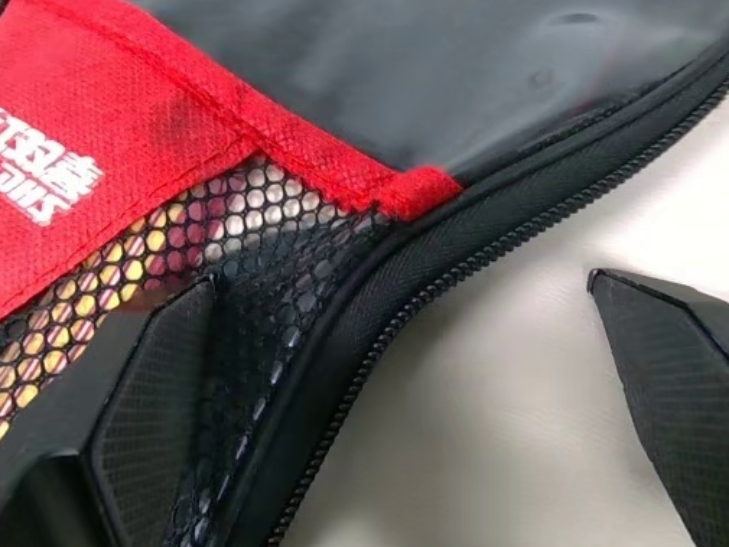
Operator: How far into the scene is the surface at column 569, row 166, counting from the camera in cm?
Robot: Approximately 9.7 centimetres.
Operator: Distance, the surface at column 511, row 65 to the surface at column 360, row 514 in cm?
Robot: Approximately 8.4 centimetres.
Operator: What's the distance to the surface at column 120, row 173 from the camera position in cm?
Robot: Approximately 10.5 centimetres.
